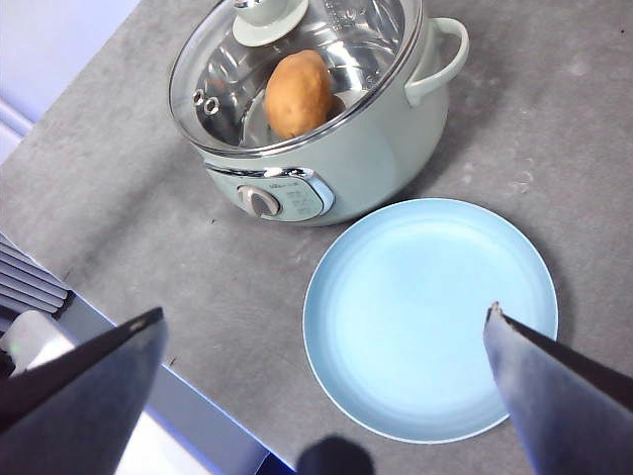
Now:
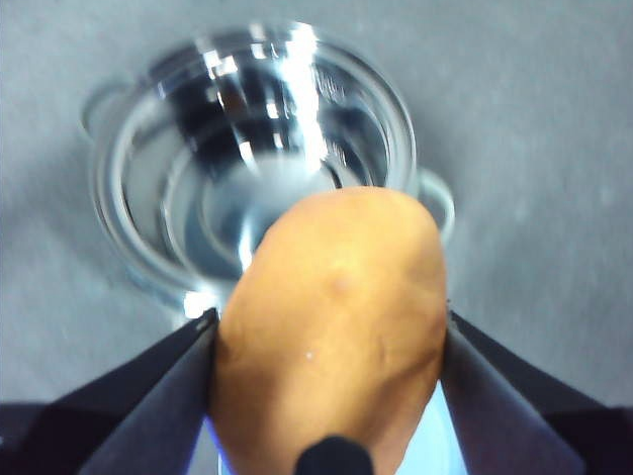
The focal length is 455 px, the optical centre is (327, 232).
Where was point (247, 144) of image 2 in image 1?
hidden
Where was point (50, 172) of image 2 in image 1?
[166, 156]
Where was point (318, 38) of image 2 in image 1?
out of view
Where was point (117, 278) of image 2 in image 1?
[218, 216]
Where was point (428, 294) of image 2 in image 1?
moved
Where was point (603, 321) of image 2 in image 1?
out of view
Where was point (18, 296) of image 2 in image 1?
[149, 245]
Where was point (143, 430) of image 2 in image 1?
on the gripper
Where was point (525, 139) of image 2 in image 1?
[569, 6]
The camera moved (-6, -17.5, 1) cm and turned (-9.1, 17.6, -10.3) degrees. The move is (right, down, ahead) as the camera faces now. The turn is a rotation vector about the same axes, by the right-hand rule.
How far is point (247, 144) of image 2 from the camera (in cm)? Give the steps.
Same point in image 1: hidden, so can't triangulate
Depth: about 44.4 cm
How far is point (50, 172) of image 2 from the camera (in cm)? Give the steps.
Same point in image 1: (166, 156)
Lens distortion: small
Without the rotation = (166, 156) rotated by (9.1, -17.6, 10.3) degrees = (-1, 8)
Disparity in y = 8 - 172 = -164 px
Pixels from centre = 8 - 232 = -224 px
Depth = (focal length * move down - pixels from centre * move ahead) / disparity = (455 * (-17.5) - (-224) * 1) / (-164) = (-7962.5 - (-224)) / (-164) = -7738.5 / (-164) = 47.2 cm
